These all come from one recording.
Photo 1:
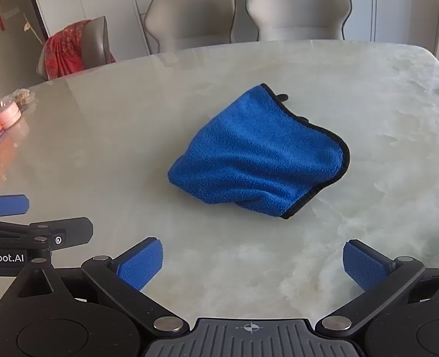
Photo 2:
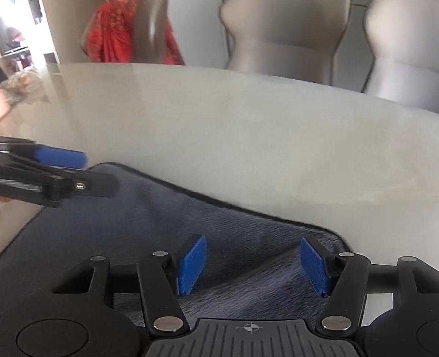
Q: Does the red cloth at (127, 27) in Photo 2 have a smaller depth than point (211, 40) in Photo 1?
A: yes
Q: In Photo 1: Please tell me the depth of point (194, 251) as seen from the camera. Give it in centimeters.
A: 29.7
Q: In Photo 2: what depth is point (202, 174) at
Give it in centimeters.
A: 26.1
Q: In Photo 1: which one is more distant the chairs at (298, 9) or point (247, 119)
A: chairs at (298, 9)
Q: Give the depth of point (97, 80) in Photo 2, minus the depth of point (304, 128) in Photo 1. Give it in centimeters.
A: 19.0
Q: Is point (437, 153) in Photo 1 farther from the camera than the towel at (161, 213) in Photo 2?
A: yes
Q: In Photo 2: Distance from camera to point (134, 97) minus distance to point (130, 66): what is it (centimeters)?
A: -13.5
